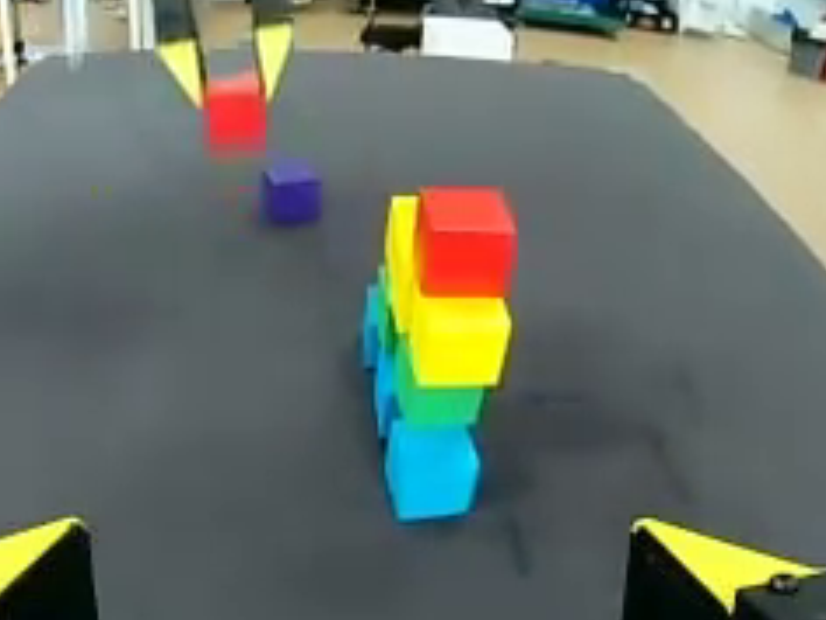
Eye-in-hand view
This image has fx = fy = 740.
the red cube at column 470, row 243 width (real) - 3.3 cm.
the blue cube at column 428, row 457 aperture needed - 3.5 cm.
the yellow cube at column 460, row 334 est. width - 3.7 cm.
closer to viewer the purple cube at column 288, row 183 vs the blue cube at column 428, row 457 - The blue cube.
